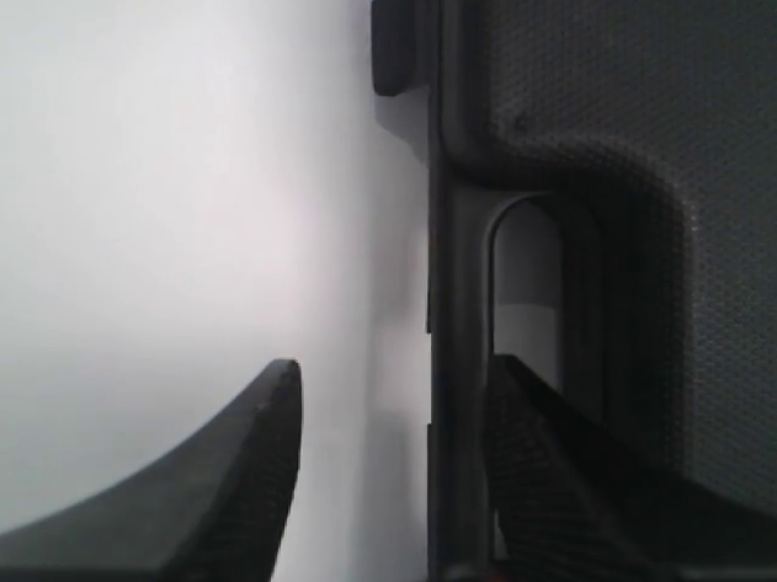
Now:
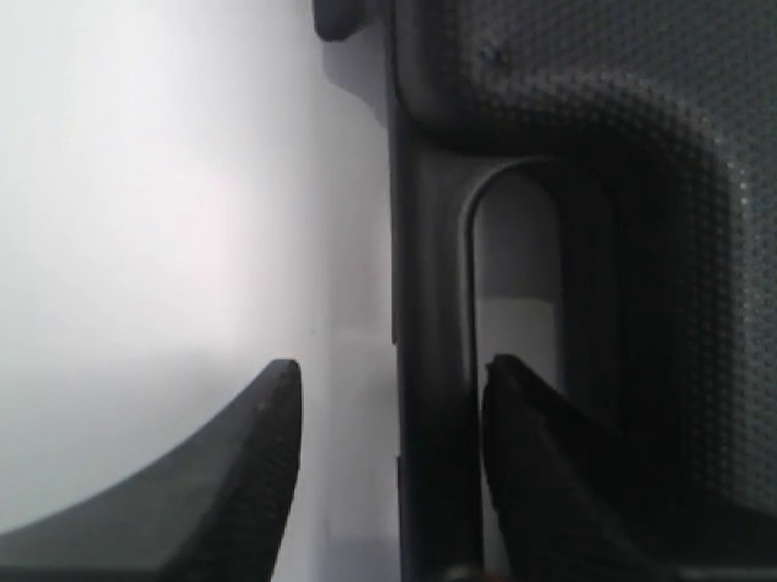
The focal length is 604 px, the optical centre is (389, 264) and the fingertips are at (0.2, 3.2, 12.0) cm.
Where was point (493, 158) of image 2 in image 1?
[510, 191]
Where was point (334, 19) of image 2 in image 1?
[389, 80]
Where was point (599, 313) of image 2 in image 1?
[591, 315]
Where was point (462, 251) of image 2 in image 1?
[485, 264]
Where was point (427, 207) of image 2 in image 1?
[459, 226]
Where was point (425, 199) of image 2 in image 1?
[457, 221]
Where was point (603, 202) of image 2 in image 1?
[596, 228]
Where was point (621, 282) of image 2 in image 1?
[608, 290]
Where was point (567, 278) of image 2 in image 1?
[568, 289]
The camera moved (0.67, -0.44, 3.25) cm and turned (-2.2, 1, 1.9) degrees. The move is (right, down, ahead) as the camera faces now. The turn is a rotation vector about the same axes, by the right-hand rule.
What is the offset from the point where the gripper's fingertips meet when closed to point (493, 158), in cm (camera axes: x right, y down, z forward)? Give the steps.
Same point in image 1: (510, 191)
Lens distortion: small
Corrected for the turn = (510, 191) rotated by (2.2, -1, -1.9) degrees = (497, 164)
Shift in y = 164 − 158 = 6 px, too small to triangulate
Depth ≈ 10.0 cm
Right of the camera = (x − centre x) × depth / focal length = (493 − 389) × 10.0 / 604 = 1.7 cm
Down from the camera = (y − centre y) × depth / focal length = (158 − 264) × 10.0 / 604 = -1.8 cm
From the fingertips = (right, down, depth) − fingertips = (1.7, -1.8, 10.0) − (0.2, 3.2, 12.0) = (1.5, -5.0, -2.0) cm
If I closed now, would that point be between the fingertips? no
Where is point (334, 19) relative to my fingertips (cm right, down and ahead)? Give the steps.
Same point in image 1: (389, 80)
Lens distortion: small
Corrected for the turn = (389, 80) rotated by (2.2, -1, -1.9) degrees = (372, 55)
Shift in x = 372 − 334 = 38 px
Pixels from centre = 372 − 389 = -17 px
Depth = (focal length × move right − pixels from centre × move ahead) / shift = (604 × 0.67 − (-17) × 3.25) / 38 = (404.68 − (-55.25)) / 38 = 459.93 / 38 = 12.1 cm
Right of the camera = (x − centre x) × depth / focal length = (334 − 389) × 12.1 / 604 = -1.1 cm
Down from the camera = (y − centre y) × depth / focal length = (19 − 264) × 12.1 / 604 = -4.9 cm
From the fingertips = (right, down, depth) − fingertips = (-1.1, -4.9, 12.1) − (0.2, 3.2, 12.0) = (-1.3, -8.1, 0.1) cm
If I closed now, would that point be between the fingertips? no
